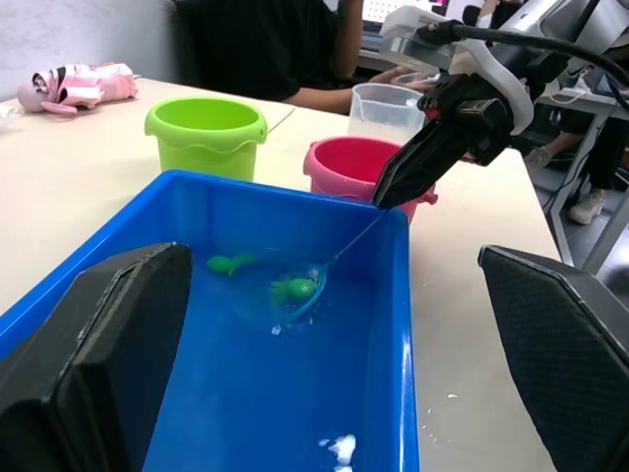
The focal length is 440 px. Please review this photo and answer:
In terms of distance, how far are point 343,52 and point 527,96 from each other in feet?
2.975

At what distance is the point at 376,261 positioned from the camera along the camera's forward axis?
0.317 m

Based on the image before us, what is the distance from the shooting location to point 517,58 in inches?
11.18

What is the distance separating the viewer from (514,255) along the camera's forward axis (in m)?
0.090

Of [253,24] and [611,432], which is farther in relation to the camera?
[253,24]

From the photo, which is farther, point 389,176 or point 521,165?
point 521,165

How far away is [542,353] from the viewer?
0.075 metres

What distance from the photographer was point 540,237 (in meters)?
0.474

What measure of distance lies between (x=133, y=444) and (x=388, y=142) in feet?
1.015

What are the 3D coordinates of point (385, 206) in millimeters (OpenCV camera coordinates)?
(47, -20, 299)

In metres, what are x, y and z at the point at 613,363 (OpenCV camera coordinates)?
(0.042, 0.018, 0.060)

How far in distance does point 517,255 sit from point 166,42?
1.049 m

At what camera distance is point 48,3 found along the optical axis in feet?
2.331

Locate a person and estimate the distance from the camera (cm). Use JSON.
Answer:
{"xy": [281, 33], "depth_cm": 98.2}

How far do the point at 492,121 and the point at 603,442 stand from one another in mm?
247

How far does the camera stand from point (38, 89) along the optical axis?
62.5 cm

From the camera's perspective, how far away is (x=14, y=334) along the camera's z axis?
0.206 m

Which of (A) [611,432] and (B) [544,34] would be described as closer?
(A) [611,432]
